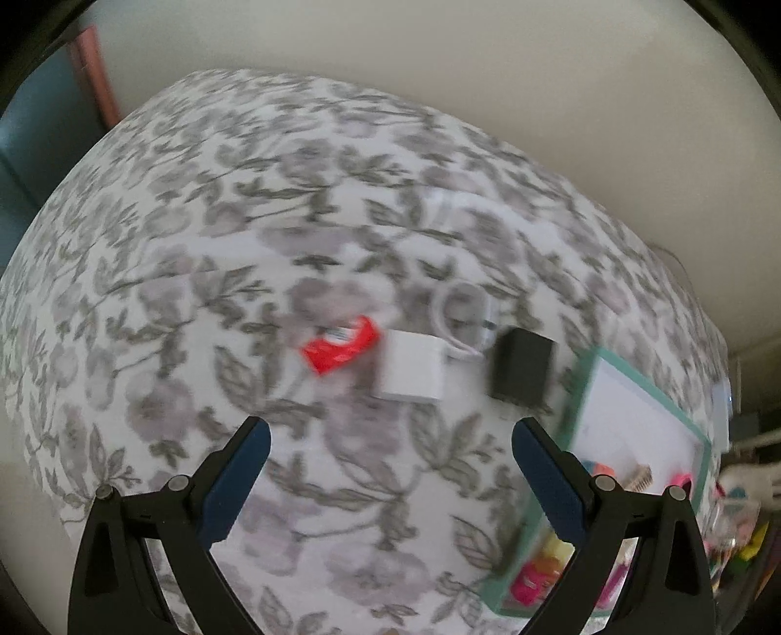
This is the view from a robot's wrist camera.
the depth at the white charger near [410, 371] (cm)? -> 19.2 cm.
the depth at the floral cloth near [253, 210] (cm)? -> 24.7 cm.
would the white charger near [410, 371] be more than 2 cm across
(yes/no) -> Yes.
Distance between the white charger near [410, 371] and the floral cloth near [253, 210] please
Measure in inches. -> 8.2 in.
